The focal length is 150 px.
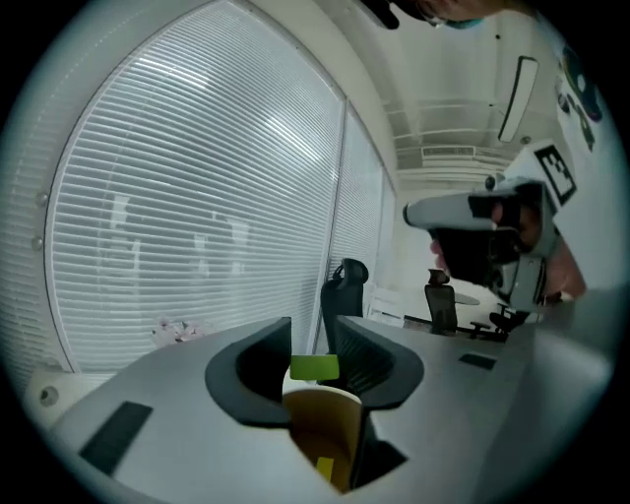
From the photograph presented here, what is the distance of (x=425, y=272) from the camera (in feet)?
8.070

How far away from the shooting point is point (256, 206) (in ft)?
1.617

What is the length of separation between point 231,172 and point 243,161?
2.35 inches

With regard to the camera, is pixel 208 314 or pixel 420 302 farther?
pixel 420 302

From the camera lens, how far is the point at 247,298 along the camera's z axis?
0.504 metres

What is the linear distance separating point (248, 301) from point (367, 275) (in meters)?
0.792

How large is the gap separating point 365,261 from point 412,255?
1803 millimetres

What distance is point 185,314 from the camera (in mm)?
332

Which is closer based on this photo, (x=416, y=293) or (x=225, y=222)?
(x=225, y=222)

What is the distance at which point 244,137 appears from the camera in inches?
16.03

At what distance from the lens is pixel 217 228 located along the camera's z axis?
1.303ft

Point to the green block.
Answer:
(315, 368)

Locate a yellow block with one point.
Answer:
(326,469)

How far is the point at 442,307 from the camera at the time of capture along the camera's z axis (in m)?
1.268

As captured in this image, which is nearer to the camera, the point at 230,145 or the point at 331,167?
the point at 230,145

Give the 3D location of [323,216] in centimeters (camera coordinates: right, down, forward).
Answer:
(4.8, -18.8, 81.7)

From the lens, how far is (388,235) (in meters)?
2.426

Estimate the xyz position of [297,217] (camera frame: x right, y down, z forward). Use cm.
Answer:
(-7.7, -14.8, 66.2)

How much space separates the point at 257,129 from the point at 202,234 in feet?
1.376
